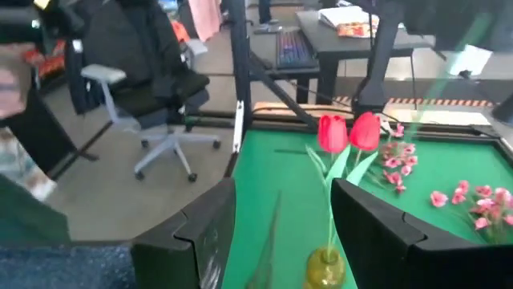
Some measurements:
horizontal and vertical end effector correction for the yellow vase at pixel column 326, row 264: right 3.5 in / down 9.6 in
the yellow vase at pixel column 326, row 264 forward offset from the fingertips along the tool axis: 7.9 in
